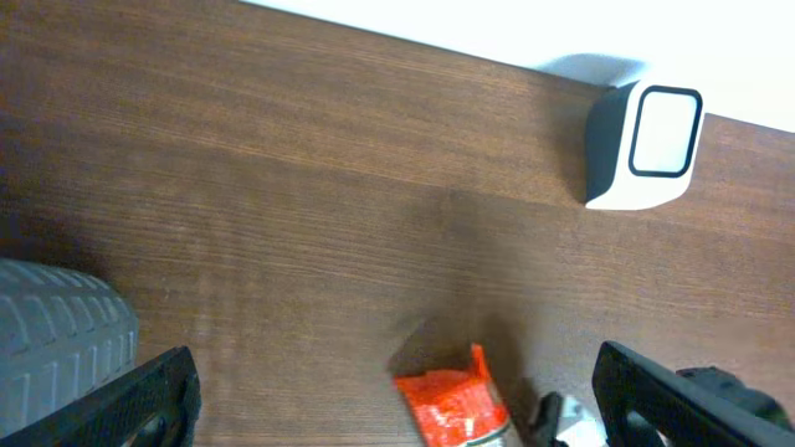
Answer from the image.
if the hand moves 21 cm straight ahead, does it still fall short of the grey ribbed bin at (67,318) No
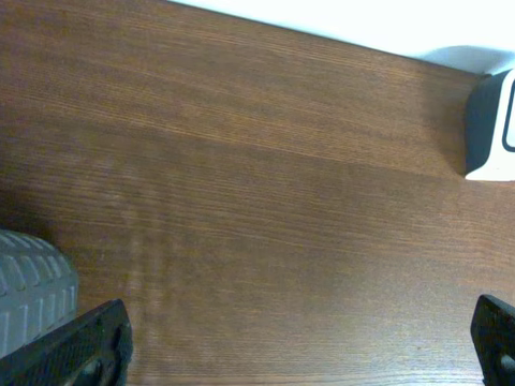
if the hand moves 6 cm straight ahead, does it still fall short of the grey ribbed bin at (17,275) Yes
